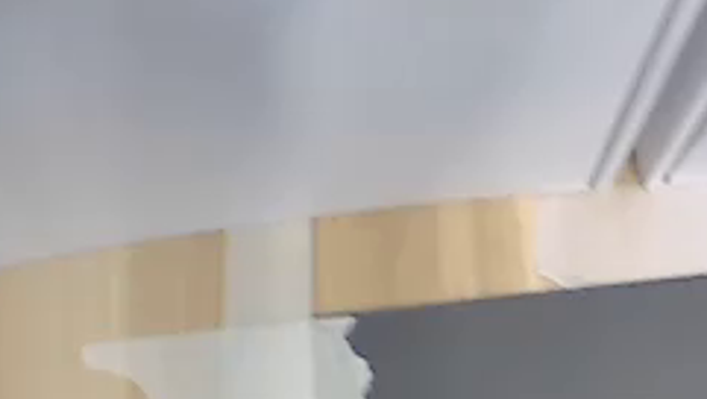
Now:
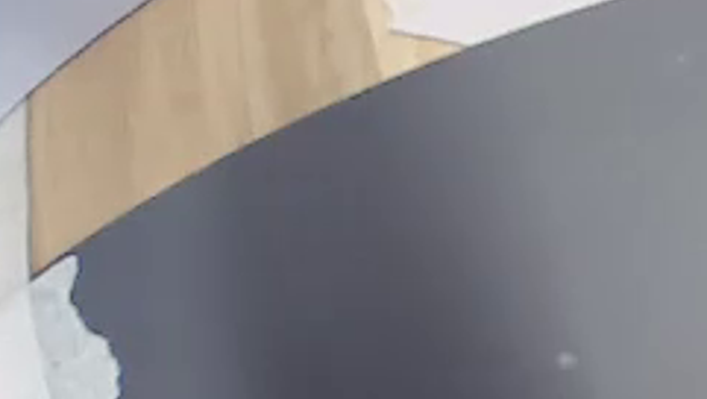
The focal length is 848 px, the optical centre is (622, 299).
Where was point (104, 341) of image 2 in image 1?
[364, 362]
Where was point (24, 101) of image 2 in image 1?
[310, 220]
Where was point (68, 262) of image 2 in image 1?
[348, 319]
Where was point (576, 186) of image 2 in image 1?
[594, 352]
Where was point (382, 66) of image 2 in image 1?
[528, 285]
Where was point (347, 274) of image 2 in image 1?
[500, 364]
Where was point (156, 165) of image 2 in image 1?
[411, 291]
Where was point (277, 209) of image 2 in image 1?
[473, 330]
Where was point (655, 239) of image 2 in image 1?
[619, 377]
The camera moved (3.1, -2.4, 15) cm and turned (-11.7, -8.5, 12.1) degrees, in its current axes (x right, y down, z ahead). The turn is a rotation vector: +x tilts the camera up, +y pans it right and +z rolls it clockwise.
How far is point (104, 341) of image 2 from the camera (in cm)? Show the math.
In image 1: (364, 362)
Lens distortion: too large to triangulate
Depth by eye ≈ 9.0 cm
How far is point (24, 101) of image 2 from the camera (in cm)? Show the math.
In image 1: (310, 220)
Lens distortion: too large to triangulate
Depth by eye ≈ 9.1 cm
